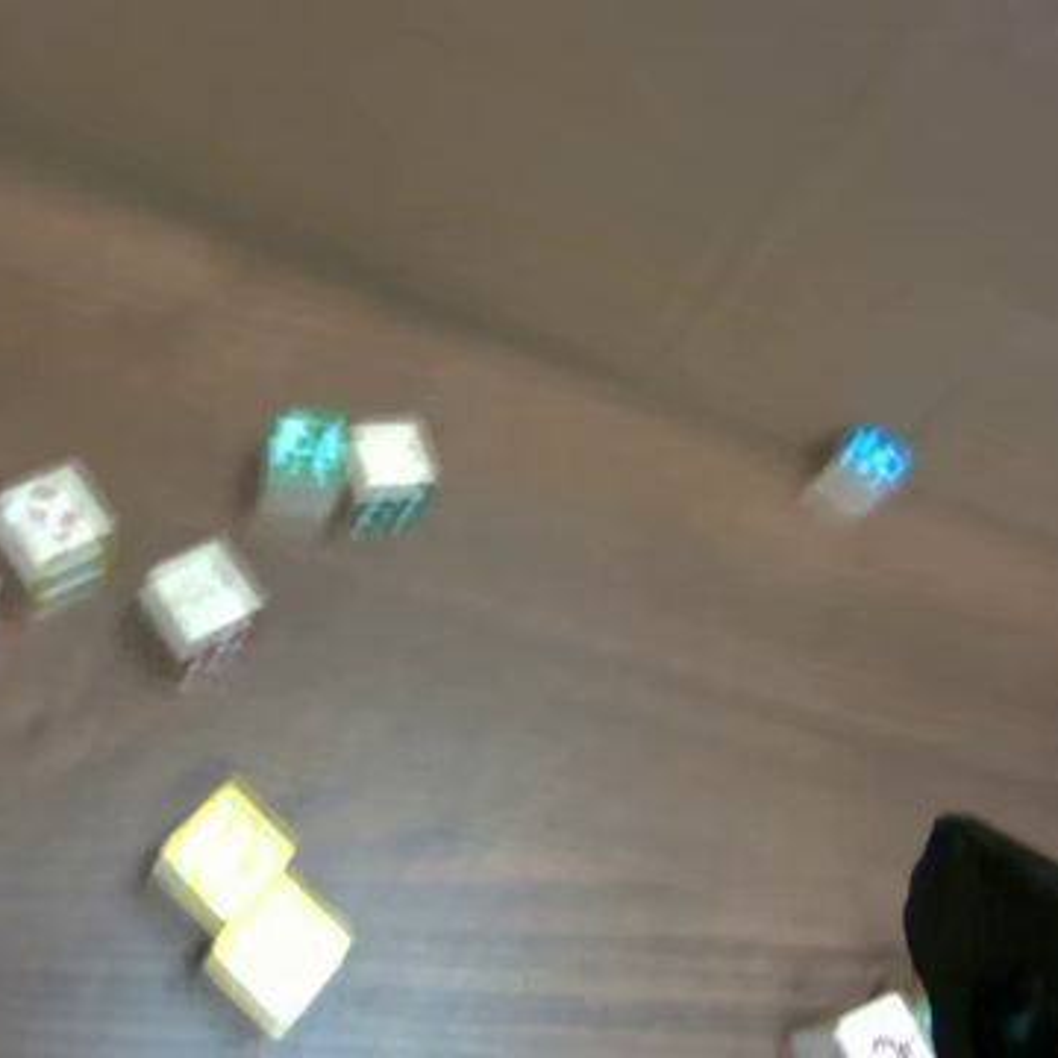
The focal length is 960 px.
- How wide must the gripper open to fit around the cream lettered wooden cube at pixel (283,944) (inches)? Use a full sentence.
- The cream lettered wooden cube at pixel (283,944) is approximately 1.4 inches in width.
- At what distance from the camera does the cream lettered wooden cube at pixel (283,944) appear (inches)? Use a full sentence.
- The range from the camera to the cream lettered wooden cube at pixel (283,944) is 10.7 inches.
